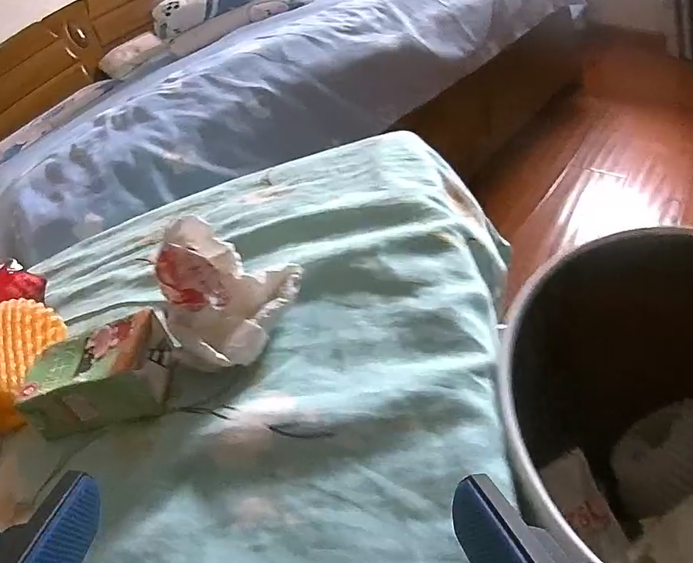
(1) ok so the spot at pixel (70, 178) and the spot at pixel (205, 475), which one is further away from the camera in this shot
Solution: The spot at pixel (70, 178) is further away.
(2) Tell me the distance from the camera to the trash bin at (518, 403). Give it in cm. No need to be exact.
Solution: That's 17cm.
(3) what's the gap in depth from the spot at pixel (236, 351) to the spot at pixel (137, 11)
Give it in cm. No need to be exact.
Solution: I'd say 203cm.
